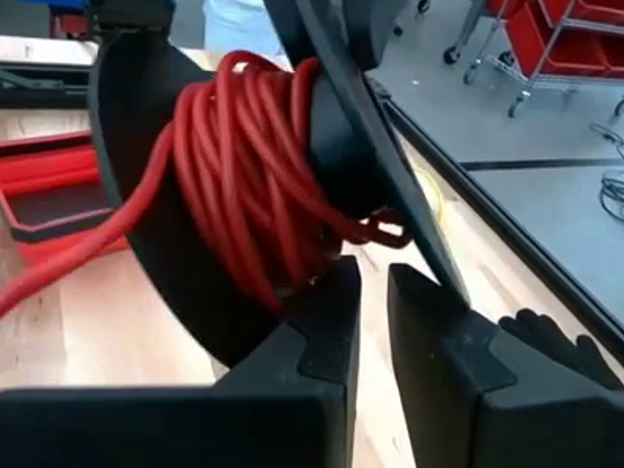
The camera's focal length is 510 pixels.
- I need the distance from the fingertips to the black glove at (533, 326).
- 39.6 cm
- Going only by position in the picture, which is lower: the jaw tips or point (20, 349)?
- point (20, 349)
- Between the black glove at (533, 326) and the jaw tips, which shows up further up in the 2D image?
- the jaw tips
